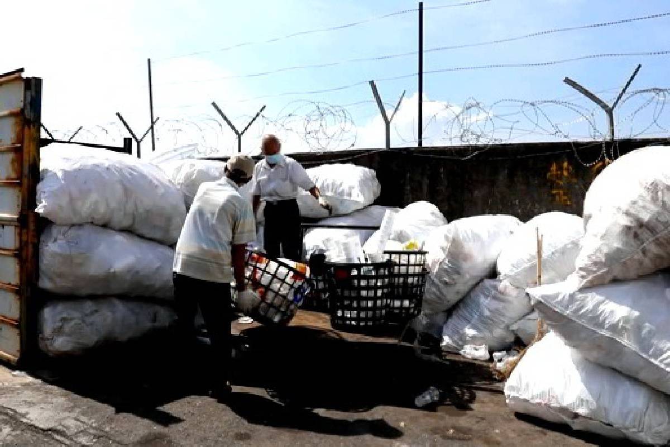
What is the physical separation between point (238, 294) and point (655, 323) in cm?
210

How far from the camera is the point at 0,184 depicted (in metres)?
3.77

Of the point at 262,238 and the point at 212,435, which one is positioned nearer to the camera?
the point at 212,435

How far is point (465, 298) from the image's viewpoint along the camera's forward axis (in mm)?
4277

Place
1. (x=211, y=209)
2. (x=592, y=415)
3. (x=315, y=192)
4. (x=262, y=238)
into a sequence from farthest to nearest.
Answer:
(x=262, y=238) > (x=315, y=192) > (x=211, y=209) > (x=592, y=415)

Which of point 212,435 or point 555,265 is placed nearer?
point 212,435

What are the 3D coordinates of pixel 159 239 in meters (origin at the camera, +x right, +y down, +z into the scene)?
(-1.24, 0.11, 4.12)

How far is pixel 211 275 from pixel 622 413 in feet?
6.92

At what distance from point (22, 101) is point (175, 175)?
1696mm

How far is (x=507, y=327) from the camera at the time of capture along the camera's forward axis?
13.0 ft

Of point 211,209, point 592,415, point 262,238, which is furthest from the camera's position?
point 262,238

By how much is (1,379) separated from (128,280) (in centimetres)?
90

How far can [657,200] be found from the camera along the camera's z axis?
102 inches

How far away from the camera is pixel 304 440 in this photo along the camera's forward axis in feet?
8.75

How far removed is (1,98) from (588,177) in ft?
14.9

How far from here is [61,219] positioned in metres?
3.53

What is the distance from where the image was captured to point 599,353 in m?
2.63

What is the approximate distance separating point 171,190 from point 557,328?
2766 millimetres

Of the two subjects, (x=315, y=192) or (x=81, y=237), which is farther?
(x=315, y=192)

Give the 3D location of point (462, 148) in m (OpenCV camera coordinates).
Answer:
(1.27, -0.75, 5.87)

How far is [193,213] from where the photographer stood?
329cm

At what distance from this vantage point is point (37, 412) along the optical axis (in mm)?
2949

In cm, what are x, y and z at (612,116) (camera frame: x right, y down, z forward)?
(234, -90, 493)
